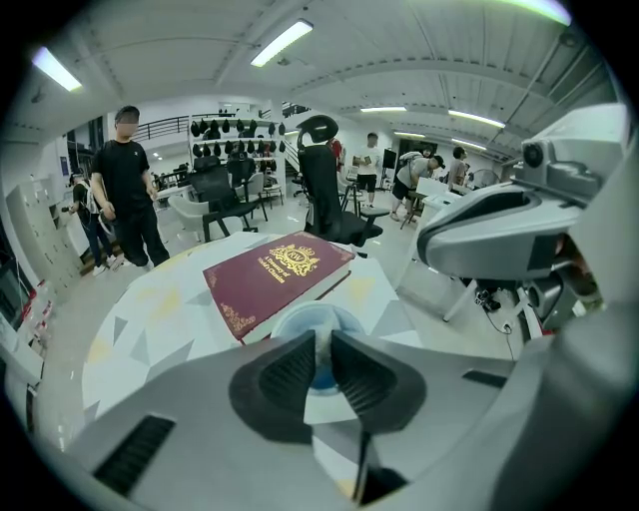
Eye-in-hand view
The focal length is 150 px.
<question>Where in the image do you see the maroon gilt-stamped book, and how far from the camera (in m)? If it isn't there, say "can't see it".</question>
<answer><277, 276>, 0.212 meters</answer>
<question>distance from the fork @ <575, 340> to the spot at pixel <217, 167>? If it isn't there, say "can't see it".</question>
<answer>can't see it</answer>
